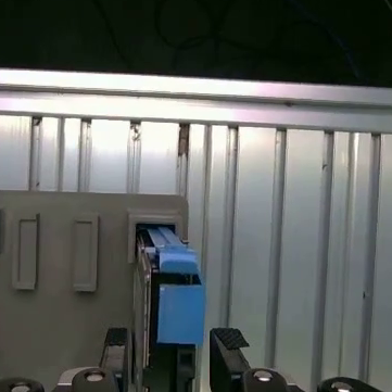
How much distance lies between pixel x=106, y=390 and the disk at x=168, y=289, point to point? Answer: 87 millimeters
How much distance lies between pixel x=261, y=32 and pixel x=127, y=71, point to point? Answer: 386 millimeters
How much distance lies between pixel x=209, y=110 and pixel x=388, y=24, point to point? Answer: 1123 millimeters
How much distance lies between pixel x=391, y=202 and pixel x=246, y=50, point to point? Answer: 914 millimeters
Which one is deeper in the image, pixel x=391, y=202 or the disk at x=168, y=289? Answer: pixel x=391, y=202
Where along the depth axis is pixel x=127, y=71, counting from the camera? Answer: 1152 millimeters
